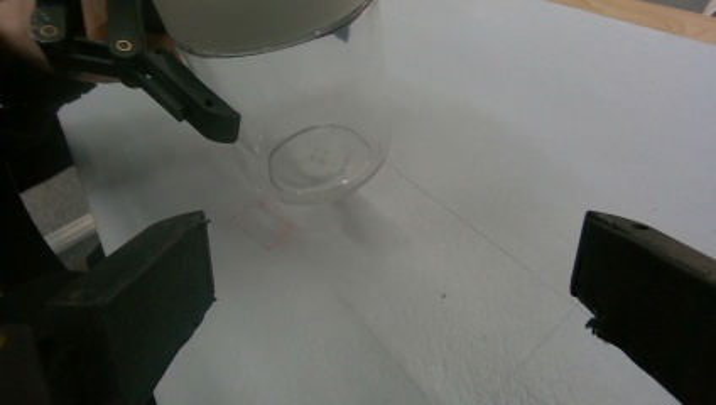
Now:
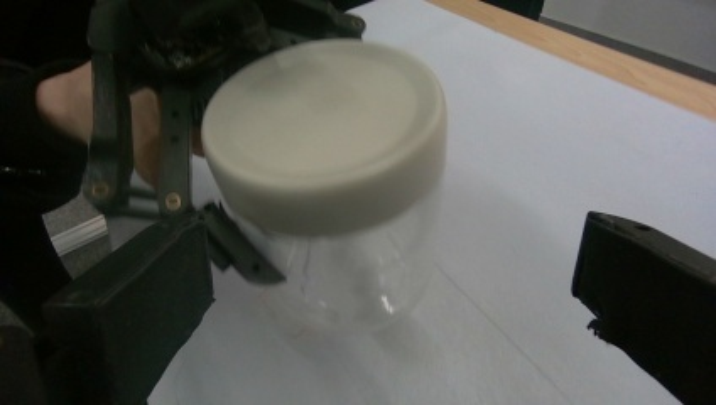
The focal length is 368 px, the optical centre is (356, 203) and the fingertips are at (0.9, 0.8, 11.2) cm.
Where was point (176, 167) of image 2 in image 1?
[125, 14]
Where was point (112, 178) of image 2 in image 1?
[60, 21]
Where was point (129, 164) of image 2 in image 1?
[77, 14]
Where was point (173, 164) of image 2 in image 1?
[121, 10]
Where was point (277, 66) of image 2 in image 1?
out of view
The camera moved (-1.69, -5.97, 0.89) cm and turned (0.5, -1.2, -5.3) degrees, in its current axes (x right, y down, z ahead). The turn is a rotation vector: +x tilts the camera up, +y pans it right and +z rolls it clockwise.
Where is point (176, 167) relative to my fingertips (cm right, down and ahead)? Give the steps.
Match in image 1: (125, 14)
Lens distortion: small
Corrected for the turn = (125, 14) rotated by (-0.5, 1.2, 5.3) degrees = (155, 1)
Shift in y = 1 - 167 = -166 px
Pixels from centre = 1 - 203 = -202 px
Depth = (focal length · move down - pixels from centre · move ahead) / shift = (368 · (-5.97) - (-202) · 0.89) / (-166) = (-2196.96 - (-179.78)) / (-166) = -2017.18 / (-166) = 12.2 cm
Right of the camera = (x - centre x) · depth / focal length = (176 - 356) · 12.2 / 368 = -6.0 cm
Down from the camera = (y - centre y) · depth / focal length = (167 - 203) · 12.2 / 368 = -1.2 cm
Offset = (right, down, depth) - fingertips = (-6.0, -1.2, 12.2) - (0.9, 0.8, 11.2) = (-6.9, -2.0, 1.0) cm
Between the fingers? no
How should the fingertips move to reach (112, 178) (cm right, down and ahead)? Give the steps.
Match in image 1: (60, 21)
Lens distortion: small
Corrected for the turn = (60, 21) rotated by (-0.5, 1.2, 5.3) degrees = (91, 2)
Shift in y = 2 - 178 = -176 px
Pixels from centre = 2 - 203 = -201 px
Depth = (focal length · move down - pixels from centre · move ahead) / shift = (368 · (-5.97) - (-201) · 0.89) / (-176) = (-2196.96 - (-178.89)) / (-176) = -2018.07 / (-176) = 11.5 cm
Right of the camera = (x - centre x) · depth / focal length = (112 - 356) · 11.5 / 368 = -7.6 cm
Down from the camera = (y - centre y) · depth / focal length = (178 - 203) · 11.5 / 368 = -0.8 cm
Offset = (right, down, depth) - fingertips = (-7.6, -0.8, 11.5) - (0.9, 0.8, 11.2) = (-8.5, -1.6, 0.3) cm
Between the fingers? no
